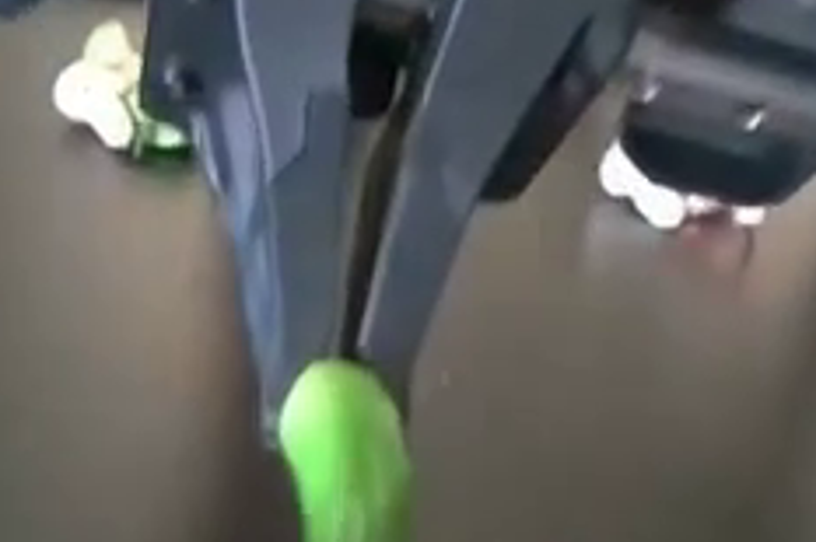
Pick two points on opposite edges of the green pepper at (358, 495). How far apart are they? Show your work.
True size ~ 1.3 cm
Edges: (300, 506), (407, 487)
Size in the image = sqrt((407 - 300)**2 + (506 - 487)**2) = 109 px
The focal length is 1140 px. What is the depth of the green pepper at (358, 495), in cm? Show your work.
Depth = focal length * true size / size in the image = 1140 * 1.3 / 109 = 13.6 cm
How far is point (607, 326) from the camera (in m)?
0.39
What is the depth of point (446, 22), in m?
0.18
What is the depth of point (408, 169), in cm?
17.1
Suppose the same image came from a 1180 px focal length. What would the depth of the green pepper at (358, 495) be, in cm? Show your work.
Depth = focal length * true size / size in the image = 1180 * 1.3 / 109 = 14.1 cm
